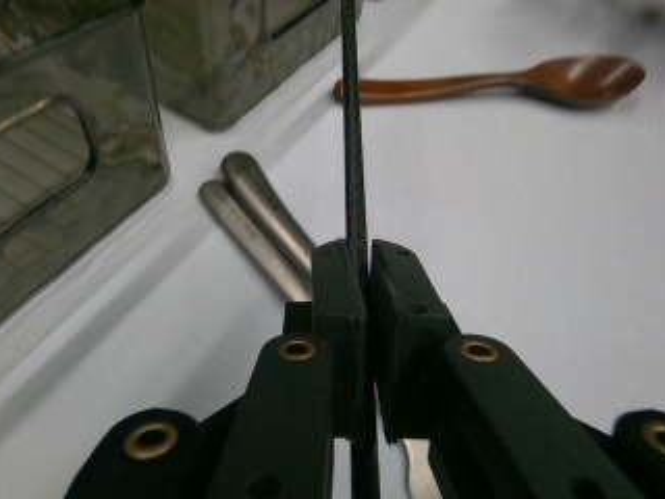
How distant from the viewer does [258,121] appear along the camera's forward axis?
224 millimetres

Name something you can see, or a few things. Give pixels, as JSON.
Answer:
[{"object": "thin black chopstick", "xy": [354, 134]}]

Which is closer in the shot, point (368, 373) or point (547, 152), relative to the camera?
point (368, 373)

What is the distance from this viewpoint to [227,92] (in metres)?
0.201

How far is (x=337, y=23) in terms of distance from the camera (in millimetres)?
269

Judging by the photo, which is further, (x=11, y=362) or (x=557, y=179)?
(x=557, y=179)

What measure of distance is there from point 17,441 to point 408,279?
0.127m

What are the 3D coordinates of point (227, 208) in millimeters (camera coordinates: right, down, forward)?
(-43, -17, 184)

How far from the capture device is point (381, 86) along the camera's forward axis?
241mm

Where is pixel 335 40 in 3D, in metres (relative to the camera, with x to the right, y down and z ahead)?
(0.002, -0.129, 0.277)

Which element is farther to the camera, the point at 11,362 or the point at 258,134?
the point at 258,134

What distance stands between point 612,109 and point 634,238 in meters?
0.101

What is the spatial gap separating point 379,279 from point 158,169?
0.127 meters

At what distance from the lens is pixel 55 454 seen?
0.422ft

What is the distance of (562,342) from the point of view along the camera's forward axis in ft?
0.558

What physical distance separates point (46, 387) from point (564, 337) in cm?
18.1

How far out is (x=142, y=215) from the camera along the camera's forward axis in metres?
0.183

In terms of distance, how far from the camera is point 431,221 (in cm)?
19.9
